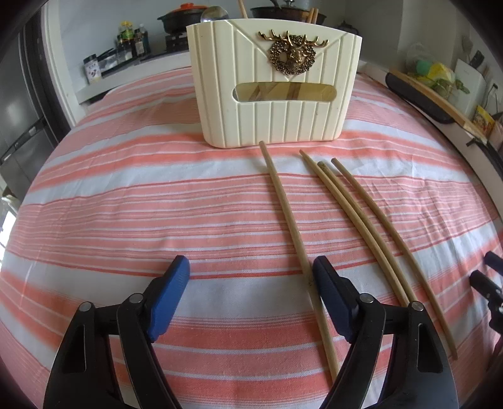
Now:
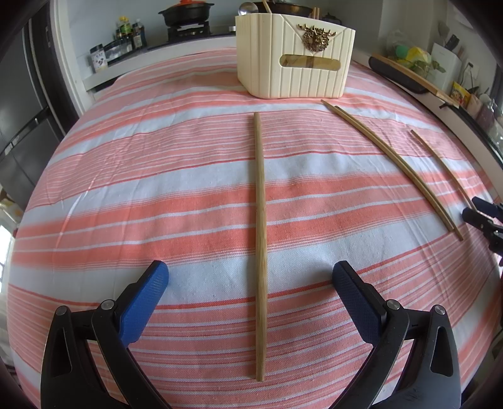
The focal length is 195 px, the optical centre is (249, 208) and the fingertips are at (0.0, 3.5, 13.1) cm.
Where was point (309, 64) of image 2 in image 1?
[292, 93]
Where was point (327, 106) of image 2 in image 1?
[307, 163]
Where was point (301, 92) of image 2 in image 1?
[274, 136]
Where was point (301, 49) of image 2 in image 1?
[267, 72]
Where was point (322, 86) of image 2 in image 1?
[306, 127]
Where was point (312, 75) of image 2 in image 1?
[290, 111]
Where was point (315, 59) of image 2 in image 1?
[301, 85]
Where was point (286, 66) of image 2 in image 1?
[248, 101]
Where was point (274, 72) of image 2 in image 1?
[227, 112]
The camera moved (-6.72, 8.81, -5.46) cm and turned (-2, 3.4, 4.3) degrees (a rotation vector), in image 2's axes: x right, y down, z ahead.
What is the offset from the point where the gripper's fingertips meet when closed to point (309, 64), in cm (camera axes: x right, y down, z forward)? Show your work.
In image 1: (292, 93)
Lens distortion: too large to triangulate
Estimated depth ≈ 20.2 cm
Right of the camera ≈ 8.1 cm
Down from the camera ≈ -19.4 cm
From the fingertips = (right, down, depth) - fingertips = (8.1, -19.4, 20.2) - (0.0, 3.5, 13.1) = (8.1, -22.9, 7.1) cm
Would closing now pinch that exact spot? no
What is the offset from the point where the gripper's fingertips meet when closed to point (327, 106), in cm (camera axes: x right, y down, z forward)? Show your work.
In image 1: (307, 163)
Lens distortion: too large to triangulate
Estimated depth ≈ 22.6 cm
Right of the camera ≈ 10.7 cm
Down from the camera ≈ -14.0 cm
From the fingertips = (right, down, depth) - fingertips = (10.7, -14.0, 22.6) - (0.0, 3.5, 13.1) = (10.7, -17.5, 9.5) cm
Would closing now pinch that exact spot? no
